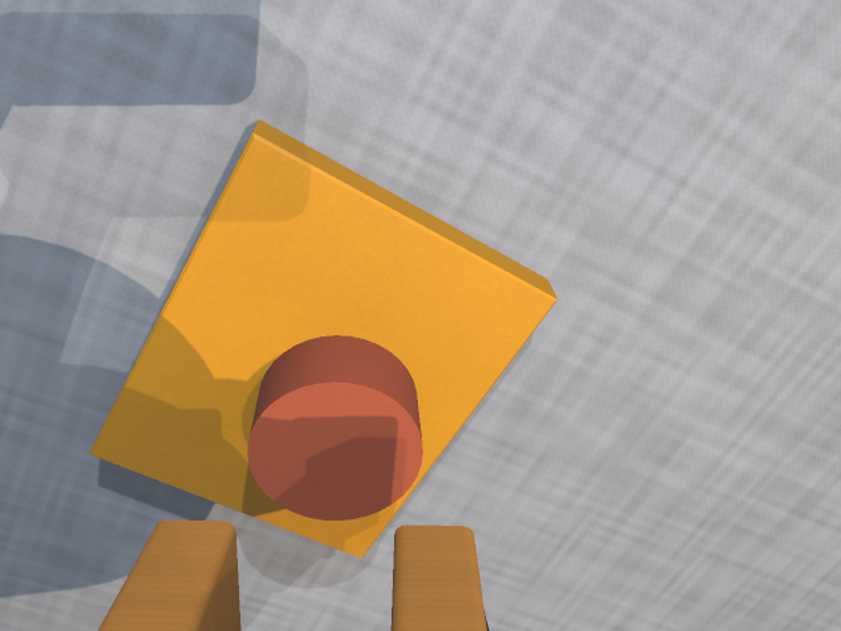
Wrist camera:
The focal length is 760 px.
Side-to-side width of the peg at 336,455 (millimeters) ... 28
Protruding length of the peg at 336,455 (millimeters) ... 14
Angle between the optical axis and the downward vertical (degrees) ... 29
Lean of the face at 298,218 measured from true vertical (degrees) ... 90
